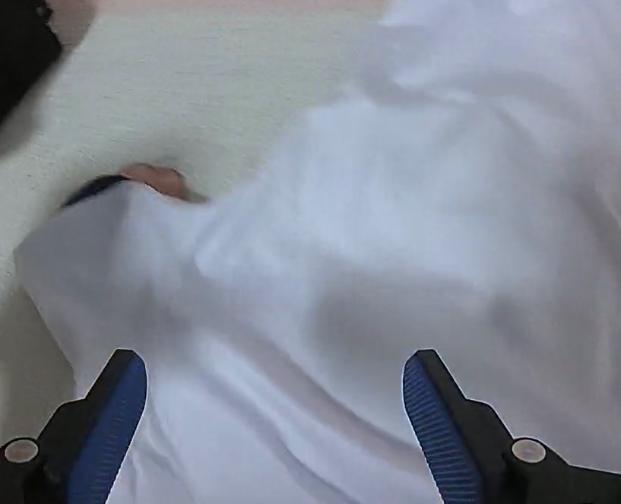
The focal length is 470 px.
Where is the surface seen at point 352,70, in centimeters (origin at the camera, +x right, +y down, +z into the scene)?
(2.4, -10.0, 24.5)

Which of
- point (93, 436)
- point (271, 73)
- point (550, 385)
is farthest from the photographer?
point (271, 73)

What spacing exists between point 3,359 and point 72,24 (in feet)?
0.899

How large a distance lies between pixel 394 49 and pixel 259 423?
0.207 meters

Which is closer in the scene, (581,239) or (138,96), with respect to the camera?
(581,239)

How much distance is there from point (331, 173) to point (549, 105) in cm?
11.8

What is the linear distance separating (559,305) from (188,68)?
24.6cm

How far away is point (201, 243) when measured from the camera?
0.736ft

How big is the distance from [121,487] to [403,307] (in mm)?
153

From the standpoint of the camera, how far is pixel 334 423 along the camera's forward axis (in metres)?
0.183

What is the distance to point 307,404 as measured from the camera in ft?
0.618

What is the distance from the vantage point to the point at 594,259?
17.8cm

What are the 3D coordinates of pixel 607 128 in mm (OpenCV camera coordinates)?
(151, -60, 196)

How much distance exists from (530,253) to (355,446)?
10.9 cm

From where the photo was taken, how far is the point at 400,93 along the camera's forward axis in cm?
23.4

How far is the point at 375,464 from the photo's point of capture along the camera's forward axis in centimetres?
17.3

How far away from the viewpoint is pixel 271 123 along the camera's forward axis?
0.242 metres

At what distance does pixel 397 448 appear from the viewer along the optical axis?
0.173 metres

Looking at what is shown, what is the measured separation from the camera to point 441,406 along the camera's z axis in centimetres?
9.2

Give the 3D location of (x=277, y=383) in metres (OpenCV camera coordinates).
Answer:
(-0.013, 0.056, 0.194)

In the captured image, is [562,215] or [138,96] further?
[138,96]

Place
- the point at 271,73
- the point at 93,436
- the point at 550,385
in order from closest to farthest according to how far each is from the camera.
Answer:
the point at 93,436, the point at 550,385, the point at 271,73

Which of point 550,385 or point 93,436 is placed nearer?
point 93,436
